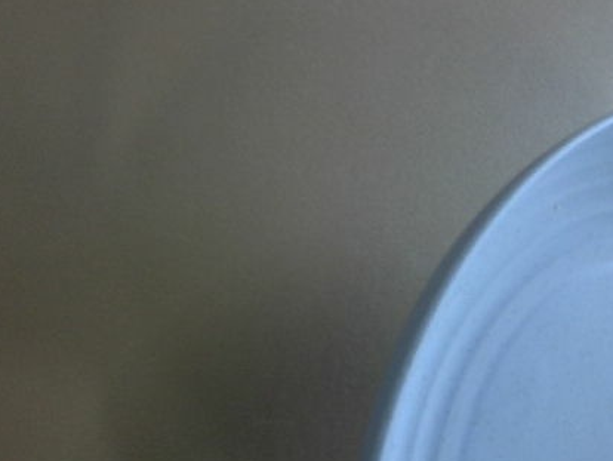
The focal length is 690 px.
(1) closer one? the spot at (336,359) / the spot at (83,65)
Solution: spot at (83,65)
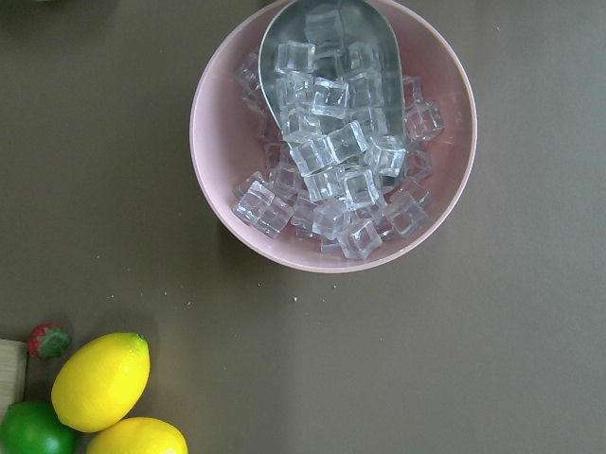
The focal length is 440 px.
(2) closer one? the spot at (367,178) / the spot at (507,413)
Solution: spot at (367,178)
